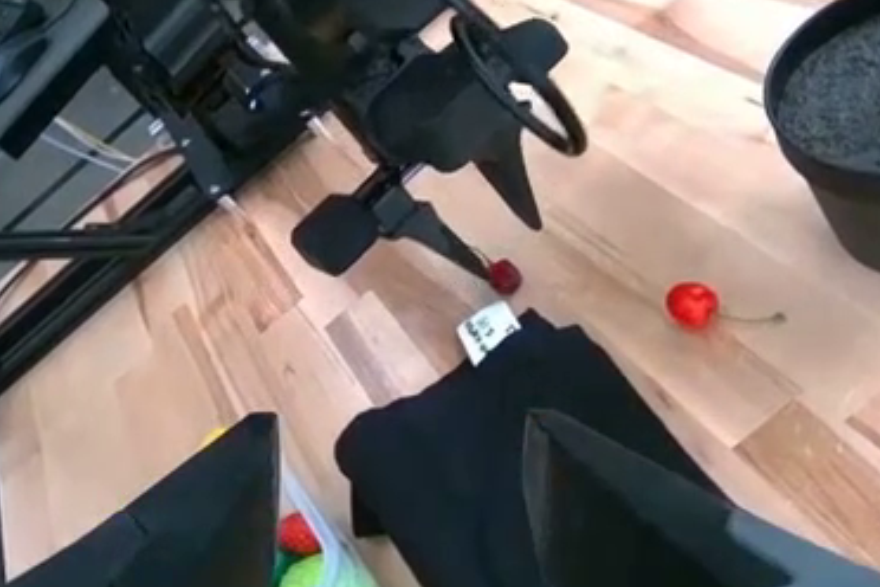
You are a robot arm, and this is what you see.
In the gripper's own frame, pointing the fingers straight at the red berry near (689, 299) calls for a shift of 17 cm right and 8 cm down.
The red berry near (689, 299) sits 34 cm from the gripper's fingertips.
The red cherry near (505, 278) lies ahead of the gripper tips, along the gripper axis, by 36 cm.
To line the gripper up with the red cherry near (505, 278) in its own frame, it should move 9 cm right and 9 cm down.
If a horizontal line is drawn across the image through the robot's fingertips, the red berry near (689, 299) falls above it.
